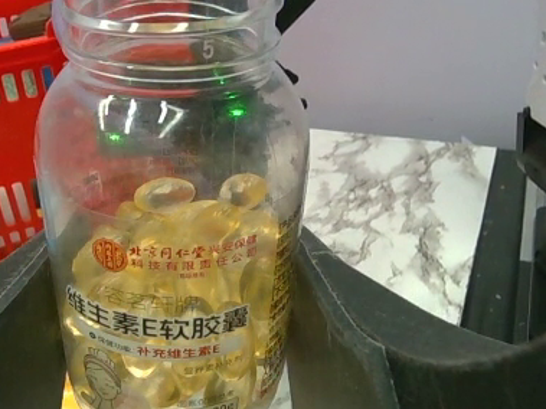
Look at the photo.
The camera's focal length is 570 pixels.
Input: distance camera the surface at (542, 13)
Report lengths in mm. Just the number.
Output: 404
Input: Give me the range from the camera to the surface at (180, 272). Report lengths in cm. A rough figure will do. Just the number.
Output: 9
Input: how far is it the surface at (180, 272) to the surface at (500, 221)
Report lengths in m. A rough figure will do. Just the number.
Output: 0.56
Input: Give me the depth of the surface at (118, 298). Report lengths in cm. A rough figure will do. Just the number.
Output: 9
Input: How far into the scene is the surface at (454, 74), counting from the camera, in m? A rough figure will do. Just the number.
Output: 0.76
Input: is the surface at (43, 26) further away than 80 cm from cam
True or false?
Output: false
